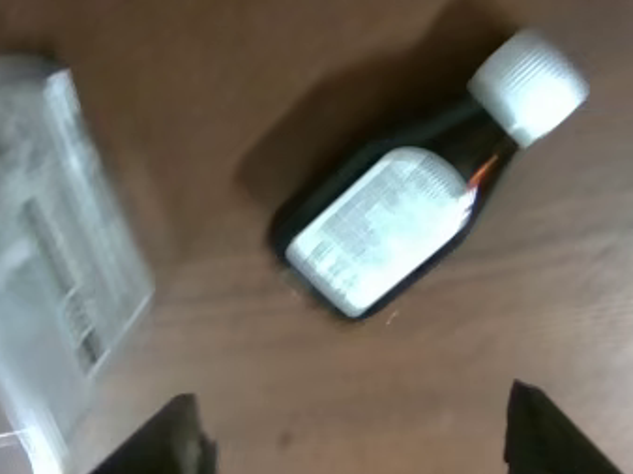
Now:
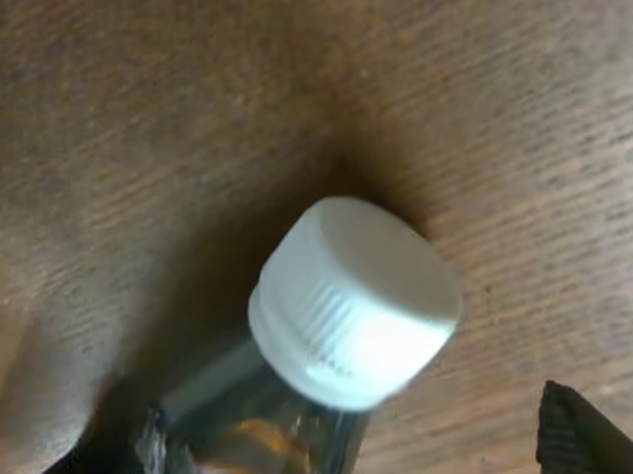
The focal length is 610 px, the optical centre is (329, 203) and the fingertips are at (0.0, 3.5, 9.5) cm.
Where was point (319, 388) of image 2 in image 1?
[506, 119]
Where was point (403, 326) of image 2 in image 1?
[558, 87]
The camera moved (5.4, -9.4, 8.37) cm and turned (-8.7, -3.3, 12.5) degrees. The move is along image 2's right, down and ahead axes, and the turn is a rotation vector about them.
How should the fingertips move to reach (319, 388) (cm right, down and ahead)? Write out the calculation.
Match in image 1: (506, 119)
Lens distortion: small
With the camera's turn undone = (506, 119) rotated by (8.7, 3.3, -12.5) degrees = (518, -23)
Shift in y = -23 − 388 = -411 px
Pixels from centre = -23 − 203 = -226 px
Depth = (focal length × move down − pixels from centre × move ahead) ÷ shift = (610 × (-9.4) − (-226) × 8.37) ÷ (-411) = (-5734 − (-1891.62)) ÷ (-411) = -3842.38 ÷ (-411) = 9.3 cm
Right of the camera = (x − centre x) × depth ÷ focal length = (319 − 329) × 9.3 ÷ 610 = -0.2 cm
Down from the camera = (y − centre y) × depth ÷ focal length = (388 − 203) × 9.3 ÷ 610 = 2.8 cm
From the fingertips = (right, down, depth) − fingertips = (-0.2, 2.8, 9.3) − (0.0, 3.5, 9.5) = (-0.2, -0.7, -0.2) cm
Between the fingers? yes
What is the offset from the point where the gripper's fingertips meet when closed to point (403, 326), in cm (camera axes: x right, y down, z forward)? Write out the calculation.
Match in image 1: (558, 87)
Lens distortion: small
With the camera's turn undone = (558, 87) rotated by (8.7, 3.3, -12.5) degrees = (568, -71)
Shift in y = -71 − 326 = -397 px
Pixels from centre = -71 − 203 = -274 px
Depth = (focal length × move down − pixels from centre × move ahead) ÷ shift = (610 × (-9.4) − (-274) × 8.37) ÷ (-397) = (-5734 − (-2293.38)) ÷ (-397) = -3440.62 ÷ (-397) = 8.7 cm
Right of the camera = (x − centre x) × depth ÷ focal length = (403 − 329) × 8.7 ÷ 610 = 1.1 cm
Down from the camera = (y − centre y) × depth ÷ focal length = (326 − 203) × 8.7 ÷ 610 = 1.8 cm
From the fingertips = (right, down, depth) − fingertips = (1.1, 1.8, 8.7) − (0.0, 3.5, 9.5) = (1.1, -1.7, -0.8) cm
Between the fingers? no
